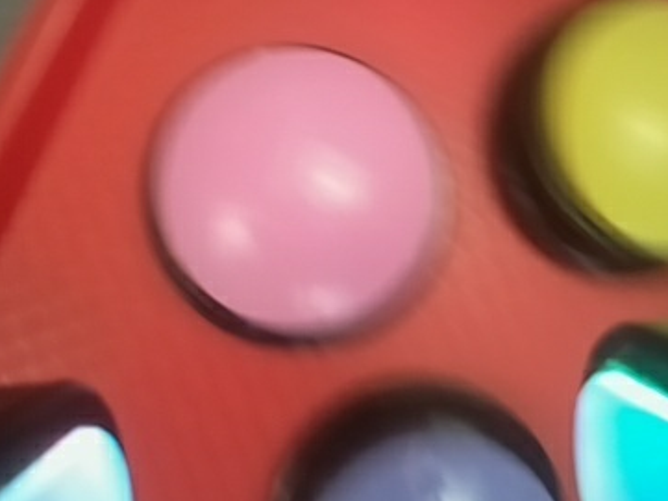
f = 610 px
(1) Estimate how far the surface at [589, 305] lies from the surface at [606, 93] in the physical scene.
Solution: As the crow flies, the surface at [606, 93] to the surface at [589, 305] is 6.8 centimetres.
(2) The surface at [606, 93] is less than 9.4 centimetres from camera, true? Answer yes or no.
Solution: No
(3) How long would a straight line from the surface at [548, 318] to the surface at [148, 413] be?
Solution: As the crow flies, the surface at [548, 318] to the surface at [148, 413] is 12.4 centimetres.
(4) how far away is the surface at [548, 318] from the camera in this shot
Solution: The z-distance from the camera to the surface at [548, 318] is 19.0 centimetres.
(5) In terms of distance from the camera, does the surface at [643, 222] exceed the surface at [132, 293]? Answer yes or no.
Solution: No
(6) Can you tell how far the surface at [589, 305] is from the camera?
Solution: Measured from the camera, the surface at [589, 305] is 19.1 centimetres away.
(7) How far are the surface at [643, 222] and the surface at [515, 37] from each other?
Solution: The direct distance between the surface at [643, 222] and the surface at [515, 37] works out to 7.7 centimetres.
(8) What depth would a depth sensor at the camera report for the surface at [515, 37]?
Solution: Along the camera's viewing axis, the surface at [515, 37] is 19.6 centimetres out.
